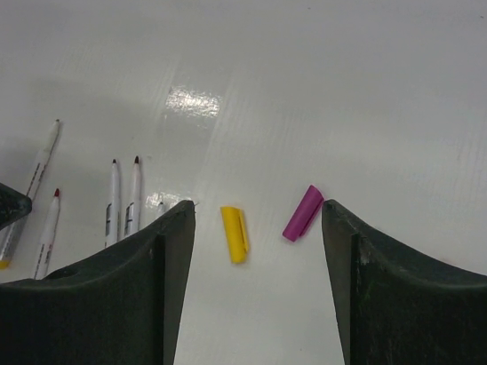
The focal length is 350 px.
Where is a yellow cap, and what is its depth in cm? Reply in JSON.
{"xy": [233, 218], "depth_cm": 25.5}
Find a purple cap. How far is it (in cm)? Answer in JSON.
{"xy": [310, 205], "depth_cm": 24.9}
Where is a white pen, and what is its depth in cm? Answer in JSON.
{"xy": [3, 257], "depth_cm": 27.7}
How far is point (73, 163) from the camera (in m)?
0.291
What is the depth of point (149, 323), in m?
0.090
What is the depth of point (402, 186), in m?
0.250
